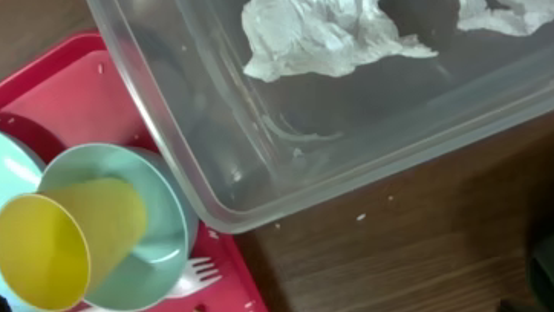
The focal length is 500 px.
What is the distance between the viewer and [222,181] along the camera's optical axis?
25.8 cm

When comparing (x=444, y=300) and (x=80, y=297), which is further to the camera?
(x=444, y=300)

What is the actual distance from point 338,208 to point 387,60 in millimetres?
102

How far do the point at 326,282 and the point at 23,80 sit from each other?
0.268 m

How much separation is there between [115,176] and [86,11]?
122 mm

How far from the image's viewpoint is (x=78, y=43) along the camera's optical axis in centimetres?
34.3

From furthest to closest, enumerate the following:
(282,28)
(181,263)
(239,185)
(181,263) > (282,28) > (239,185)

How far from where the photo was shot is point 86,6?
0.349 m

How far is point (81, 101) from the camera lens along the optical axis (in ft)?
1.193

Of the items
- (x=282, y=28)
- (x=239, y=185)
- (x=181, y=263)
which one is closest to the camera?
(x=239, y=185)

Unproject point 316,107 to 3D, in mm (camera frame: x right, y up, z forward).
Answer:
(25, 31, 319)

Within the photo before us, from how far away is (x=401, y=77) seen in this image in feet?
0.992

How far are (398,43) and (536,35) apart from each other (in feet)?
0.242

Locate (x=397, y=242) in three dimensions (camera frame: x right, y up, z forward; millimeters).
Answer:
(78, -56, 330)

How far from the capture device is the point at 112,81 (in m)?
0.353

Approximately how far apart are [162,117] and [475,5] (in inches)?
6.80

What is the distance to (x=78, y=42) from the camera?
34.3 cm

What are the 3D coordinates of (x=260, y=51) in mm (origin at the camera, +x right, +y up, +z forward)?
(-10, 65, 308)

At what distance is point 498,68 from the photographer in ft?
0.943

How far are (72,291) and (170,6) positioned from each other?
0.636 ft

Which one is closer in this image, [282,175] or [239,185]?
[239,185]

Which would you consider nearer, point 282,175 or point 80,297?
point 80,297

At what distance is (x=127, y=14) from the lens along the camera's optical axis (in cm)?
24.7
